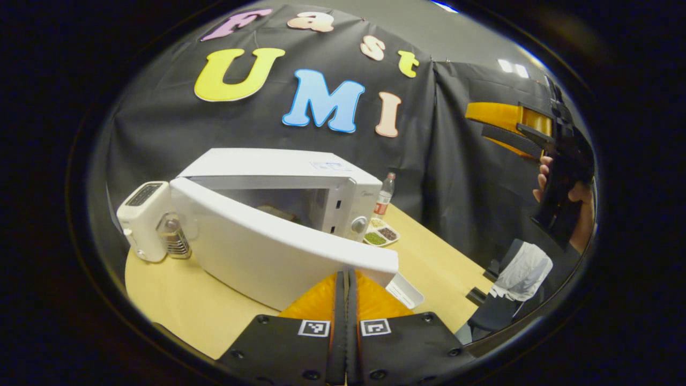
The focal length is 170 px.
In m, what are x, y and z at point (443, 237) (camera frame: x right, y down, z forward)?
(0.693, 0.318, 1.016)

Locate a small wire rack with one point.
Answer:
[172,244]

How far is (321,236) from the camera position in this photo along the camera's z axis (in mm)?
151

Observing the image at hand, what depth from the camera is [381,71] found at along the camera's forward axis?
69.6cm

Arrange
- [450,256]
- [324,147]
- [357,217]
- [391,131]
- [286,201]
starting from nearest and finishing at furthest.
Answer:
[357,217] → [286,201] → [450,256] → [324,147] → [391,131]

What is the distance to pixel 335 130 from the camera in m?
0.744

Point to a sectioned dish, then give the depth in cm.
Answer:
(379, 234), 62.0 cm

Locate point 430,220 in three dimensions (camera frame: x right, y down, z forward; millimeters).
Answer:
(618, 192, 1104)

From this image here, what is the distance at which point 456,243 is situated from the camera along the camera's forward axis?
0.973 metres

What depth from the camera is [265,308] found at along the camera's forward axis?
0.250 m

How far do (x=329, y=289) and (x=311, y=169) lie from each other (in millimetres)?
311

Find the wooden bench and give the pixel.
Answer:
(177, 299)

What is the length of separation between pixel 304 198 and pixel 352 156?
0.439 m

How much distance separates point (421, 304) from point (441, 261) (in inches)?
10.14

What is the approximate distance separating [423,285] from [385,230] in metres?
0.294

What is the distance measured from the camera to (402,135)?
37.31 inches

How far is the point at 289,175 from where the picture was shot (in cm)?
30.7

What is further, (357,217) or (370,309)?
(357,217)

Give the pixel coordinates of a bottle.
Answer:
(383, 194)

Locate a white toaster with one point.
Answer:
(140,220)

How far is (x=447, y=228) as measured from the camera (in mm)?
1010

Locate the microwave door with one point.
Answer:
(268,244)

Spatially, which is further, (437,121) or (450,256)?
(437,121)
